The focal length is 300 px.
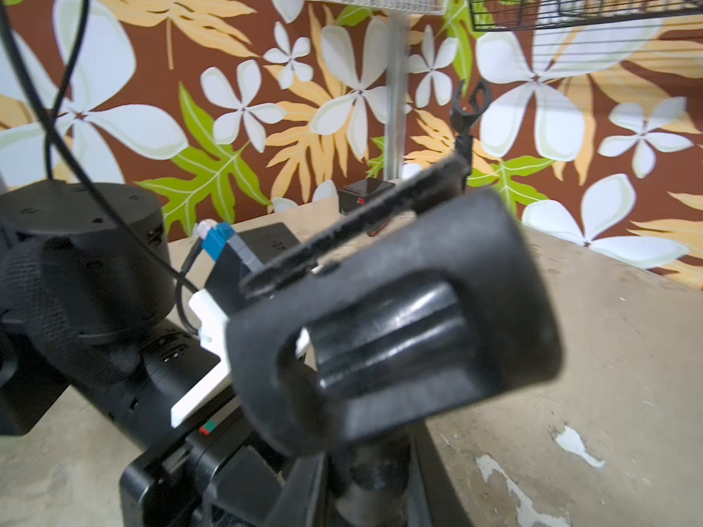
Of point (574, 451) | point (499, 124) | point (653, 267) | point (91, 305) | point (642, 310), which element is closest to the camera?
point (91, 305)

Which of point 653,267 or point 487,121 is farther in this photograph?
point 487,121

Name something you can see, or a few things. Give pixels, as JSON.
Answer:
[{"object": "clip", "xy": [399, 328]}]

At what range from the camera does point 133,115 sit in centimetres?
46.9

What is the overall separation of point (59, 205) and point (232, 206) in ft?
1.595

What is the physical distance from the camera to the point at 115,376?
6.14 inches

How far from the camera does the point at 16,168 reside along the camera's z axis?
1.385 feet

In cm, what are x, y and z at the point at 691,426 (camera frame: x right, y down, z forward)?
(27.7, 12.4, 22.9)

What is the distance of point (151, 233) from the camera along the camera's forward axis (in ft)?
0.501

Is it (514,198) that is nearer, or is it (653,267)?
(653,267)

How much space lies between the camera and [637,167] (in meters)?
0.411

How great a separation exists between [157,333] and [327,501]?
0.154m

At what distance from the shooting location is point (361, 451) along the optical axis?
0.066m

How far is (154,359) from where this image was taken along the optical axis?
6.44 inches

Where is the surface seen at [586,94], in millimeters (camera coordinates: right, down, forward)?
(358, -239, 435)

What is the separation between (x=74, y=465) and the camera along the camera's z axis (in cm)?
23.4

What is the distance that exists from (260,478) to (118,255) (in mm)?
113

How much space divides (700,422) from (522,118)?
0.463m
